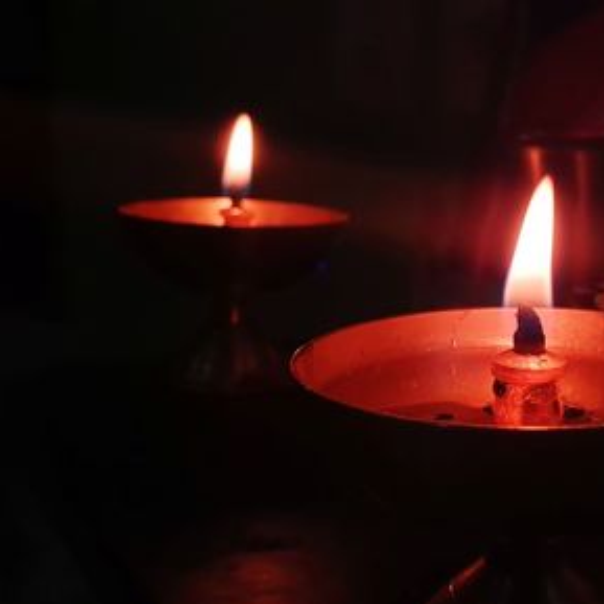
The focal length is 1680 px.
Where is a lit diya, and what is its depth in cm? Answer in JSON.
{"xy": [233, 262], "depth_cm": 47.5}
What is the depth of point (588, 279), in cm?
49.4
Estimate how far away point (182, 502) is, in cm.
40.8
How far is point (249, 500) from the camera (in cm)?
41.0
